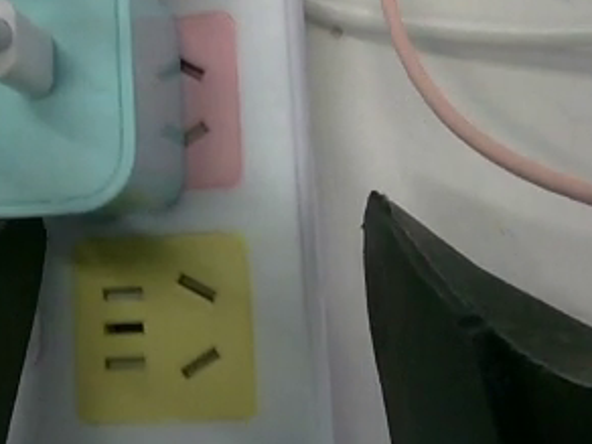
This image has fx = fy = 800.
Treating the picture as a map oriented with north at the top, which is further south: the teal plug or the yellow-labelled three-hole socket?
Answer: the yellow-labelled three-hole socket
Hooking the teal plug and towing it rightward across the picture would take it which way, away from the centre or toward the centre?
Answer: toward the centre
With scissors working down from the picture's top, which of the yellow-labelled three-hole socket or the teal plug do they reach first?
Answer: the teal plug
